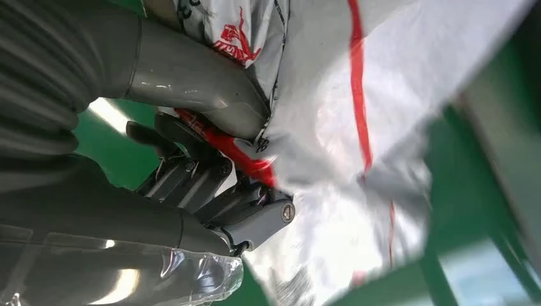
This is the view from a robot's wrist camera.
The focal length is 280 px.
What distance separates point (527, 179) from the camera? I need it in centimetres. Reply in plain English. Roughly 20.7 centimeters from the viewpoint.
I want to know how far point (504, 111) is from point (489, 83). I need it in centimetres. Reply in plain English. Best guess: 2.6 centimeters.
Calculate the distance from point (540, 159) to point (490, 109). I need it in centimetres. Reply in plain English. 6.5 centimeters or so.
